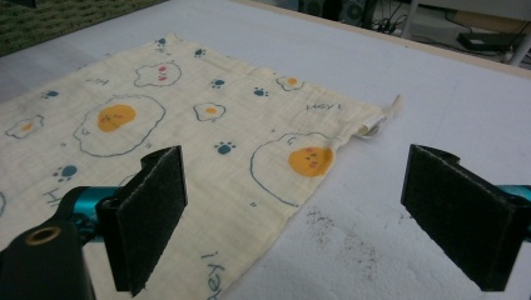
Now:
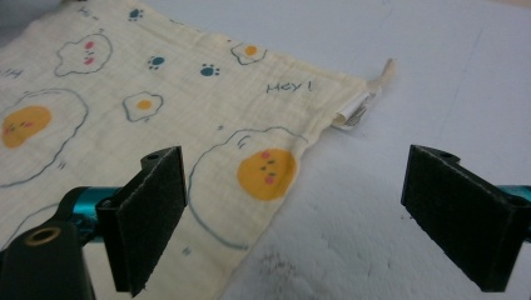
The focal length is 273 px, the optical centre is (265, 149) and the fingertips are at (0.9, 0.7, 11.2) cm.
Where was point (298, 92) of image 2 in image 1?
[331, 110]
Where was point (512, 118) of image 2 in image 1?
[483, 138]
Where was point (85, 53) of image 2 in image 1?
[159, 73]
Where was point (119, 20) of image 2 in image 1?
[187, 56]
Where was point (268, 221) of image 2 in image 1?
[312, 191]
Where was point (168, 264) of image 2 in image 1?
[240, 212]
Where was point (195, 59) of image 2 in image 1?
[249, 84]
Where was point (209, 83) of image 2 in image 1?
[261, 100]
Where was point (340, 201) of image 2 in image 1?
[363, 182]
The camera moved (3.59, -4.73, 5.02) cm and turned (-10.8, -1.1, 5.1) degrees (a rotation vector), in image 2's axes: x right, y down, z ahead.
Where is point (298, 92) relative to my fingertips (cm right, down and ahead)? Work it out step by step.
Match in image 1: (331, 110)
Lens distortion: small
Without the rotation = (331, 110) rotated by (10.8, 1.1, -5.1) degrees = (334, 49)
Parallax in y = 49 - 92 = -43 px
Pixels from centre = 49 - 149 = -100 px
Depth = (focal length * move down - pixels from centre * move ahead) / parallax = (273 * (-4.73) - (-100) * 5.02) / (-43) = (-1291.29 - (-502)) / (-43) = -789.29 / (-43) = 18.4 cm
Right of the camera = (x - centre x) * depth / focal length = (298 - 265) * 18.4 / 273 = 2.2 cm
Down from the camera = (y - centre y) * depth / focal length = (92 - 149) * 18.4 / 273 = -3.8 cm
Offset = (right, down, depth) - fingertips = (2.2, -3.8, 18.4) - (0.9, 0.7, 11.2) = (1.3, -4.5, 7.2) cm
Between the fingers? no
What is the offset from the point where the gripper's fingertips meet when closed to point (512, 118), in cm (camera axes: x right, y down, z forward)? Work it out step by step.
Match in image 1: (483, 138)
Lens distortion: small
Without the rotation = (483, 138) rotated by (10.8, 1.1, -5.1) degrees = (495, 64)
Parallax in y = 64 - 118 = -54 px
Pixels from centre = 64 - 149 = -85 px
Depth = (focal length * move down - pixels from centre * move ahead) / parallax = (273 * (-4.73) - (-85) * 5.02) / (-54) = (-1291.29 - (-426.7)) / (-54) = -864.59 / (-54) = 16.0 cm
Right of the camera = (x - centre x) * depth / focal length = (512 - 265) * 16.0 / 273 = 14.5 cm
Down from the camera = (y - centre y) * depth / focal length = (118 - 149) * 16.0 / 273 = -1.8 cm
Offset = (right, down, depth) - fingertips = (14.5, -1.8, 16.0) - (0.9, 0.7, 11.2) = (13.6, -2.5, 4.8) cm
Between the fingers? no
